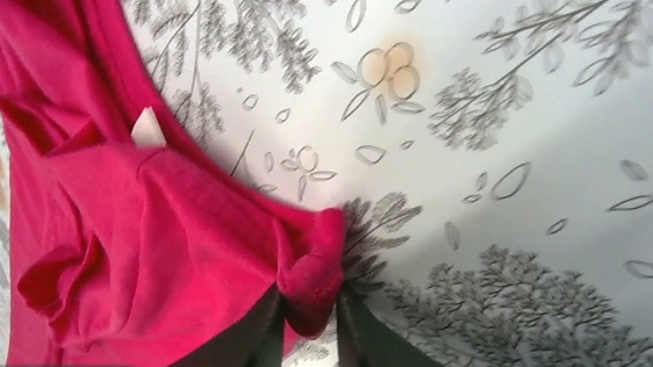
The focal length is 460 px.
If the gripper's lateral error is its position minus the small white tag seen at (146, 135)'s, with leftward positive in the camera view, is that error positive or negative? Answer in JSON.
=> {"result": "negative"}
Is the red cloth seen at (144, 251) neither right of the centre nor in the exact middle of the photo? Answer in JSON.
=> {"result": "yes"}
Looking at a transparency of this image from its reverse side, is the small white tag seen at (146, 135) to the right or left? Answer in JSON.
=> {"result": "right"}
